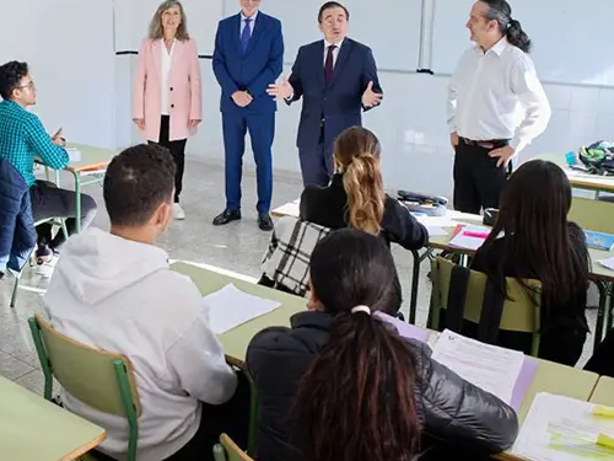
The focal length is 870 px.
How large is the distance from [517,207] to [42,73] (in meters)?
5.86

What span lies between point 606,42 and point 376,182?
385 cm

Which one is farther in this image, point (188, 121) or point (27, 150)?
point (188, 121)

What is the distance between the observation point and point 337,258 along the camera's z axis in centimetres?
198

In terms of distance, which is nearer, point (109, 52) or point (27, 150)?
point (27, 150)

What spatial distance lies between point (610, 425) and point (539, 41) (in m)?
4.99

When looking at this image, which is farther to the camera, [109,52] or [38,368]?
[109,52]

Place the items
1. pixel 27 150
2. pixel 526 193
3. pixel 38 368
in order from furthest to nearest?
pixel 27 150 > pixel 38 368 > pixel 526 193

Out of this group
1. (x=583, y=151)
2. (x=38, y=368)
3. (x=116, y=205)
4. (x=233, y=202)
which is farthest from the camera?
(x=233, y=202)

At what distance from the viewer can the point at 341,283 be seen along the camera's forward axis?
1.97m

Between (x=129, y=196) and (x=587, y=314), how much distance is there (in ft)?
11.6

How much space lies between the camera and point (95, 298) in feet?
7.58

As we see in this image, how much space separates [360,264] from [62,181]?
520 cm

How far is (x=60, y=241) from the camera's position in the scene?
546 centimetres

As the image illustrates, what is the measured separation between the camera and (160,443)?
2395mm

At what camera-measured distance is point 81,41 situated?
8251 millimetres

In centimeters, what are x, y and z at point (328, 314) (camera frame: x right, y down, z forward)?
(4, 19, 200)

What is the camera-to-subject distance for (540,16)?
22.2 ft

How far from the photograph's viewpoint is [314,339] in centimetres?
195

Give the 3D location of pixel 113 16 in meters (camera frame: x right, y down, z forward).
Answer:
(-1.96, -2.18, 8.63)

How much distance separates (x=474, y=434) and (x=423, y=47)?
564 centimetres

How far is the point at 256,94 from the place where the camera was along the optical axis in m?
6.63

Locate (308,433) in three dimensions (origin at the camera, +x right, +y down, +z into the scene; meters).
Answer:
(0.00, 0.41, 1.80)
